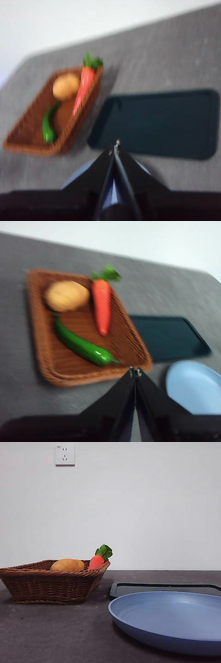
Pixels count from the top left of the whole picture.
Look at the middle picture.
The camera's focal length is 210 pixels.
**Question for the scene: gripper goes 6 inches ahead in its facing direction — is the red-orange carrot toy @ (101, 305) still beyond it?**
yes

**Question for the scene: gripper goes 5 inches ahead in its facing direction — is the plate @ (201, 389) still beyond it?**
yes

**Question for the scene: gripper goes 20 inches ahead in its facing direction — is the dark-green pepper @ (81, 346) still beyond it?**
no

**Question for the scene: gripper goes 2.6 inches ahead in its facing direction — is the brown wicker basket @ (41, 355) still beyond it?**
yes

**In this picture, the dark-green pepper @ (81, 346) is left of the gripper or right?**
left

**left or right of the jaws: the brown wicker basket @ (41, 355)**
left

